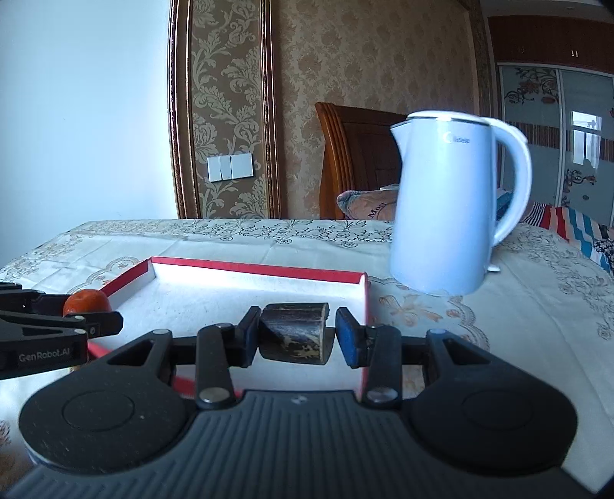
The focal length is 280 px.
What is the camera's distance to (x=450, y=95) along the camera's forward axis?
1.773m

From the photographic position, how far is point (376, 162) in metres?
1.316

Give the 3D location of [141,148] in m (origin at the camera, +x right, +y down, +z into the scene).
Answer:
(-0.551, -0.329, 0.858)

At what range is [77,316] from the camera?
12.8 centimetres

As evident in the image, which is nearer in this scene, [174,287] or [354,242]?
[174,287]

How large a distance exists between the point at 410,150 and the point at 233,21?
0.967 metres

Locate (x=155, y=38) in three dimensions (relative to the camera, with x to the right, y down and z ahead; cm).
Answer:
(-50.9, -72.9, 73.4)

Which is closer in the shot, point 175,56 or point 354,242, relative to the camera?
point 354,242

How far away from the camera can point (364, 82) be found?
1.306 metres

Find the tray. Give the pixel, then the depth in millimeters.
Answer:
[261,269], 361 millimeters

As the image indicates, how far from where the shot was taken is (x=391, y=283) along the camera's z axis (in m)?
0.371

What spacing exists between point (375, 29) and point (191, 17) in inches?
40.72

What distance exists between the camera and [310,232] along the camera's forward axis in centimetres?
57.7

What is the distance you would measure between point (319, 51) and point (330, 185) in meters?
0.652

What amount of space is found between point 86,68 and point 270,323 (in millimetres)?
1140

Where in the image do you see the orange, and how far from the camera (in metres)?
(86,301), 0.169 metres

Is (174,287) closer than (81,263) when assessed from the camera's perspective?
Yes

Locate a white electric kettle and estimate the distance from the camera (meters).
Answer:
(453, 207), 0.311 meters

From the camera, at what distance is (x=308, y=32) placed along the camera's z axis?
3.468 feet

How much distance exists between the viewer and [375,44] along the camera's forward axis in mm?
1276
